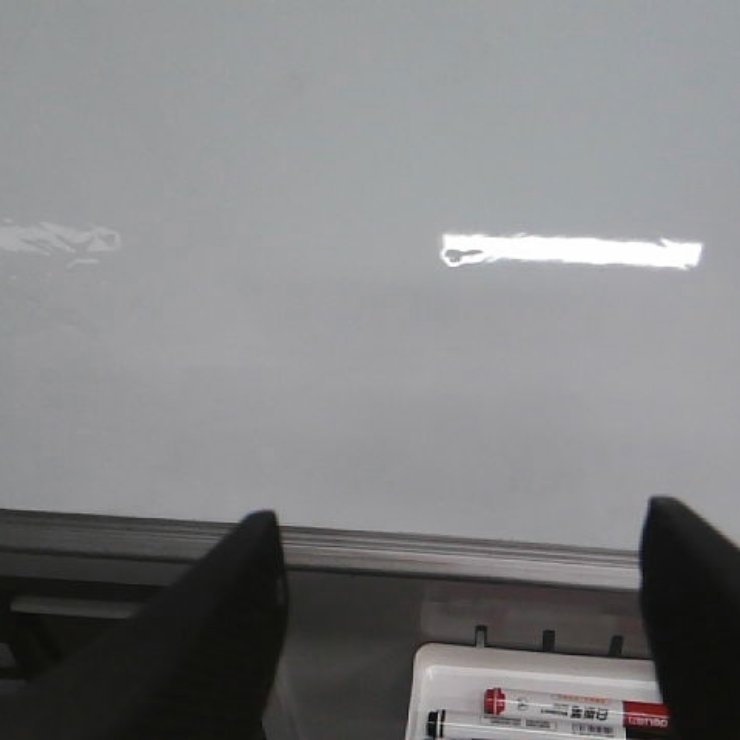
Which way should the end effector shift to line up with the marker at x=646, y=717, left or right? Answer: The marker at x=646, y=717 is positioned to the gripper's right.
How far ahead of your fingertips is the marker at x=646, y=717, counting only the way the gripper faces? Answer: Projected onto the approach axis, the distance from the fingertips to the marker at x=646, y=717 comes to 23.3 centimeters.
Up or down, in the image from the gripper's camera, to point the fingers at the marker at x=646, y=717? Answer: In the camera picture, the vertical way to aim at the marker at x=646, y=717 is down.
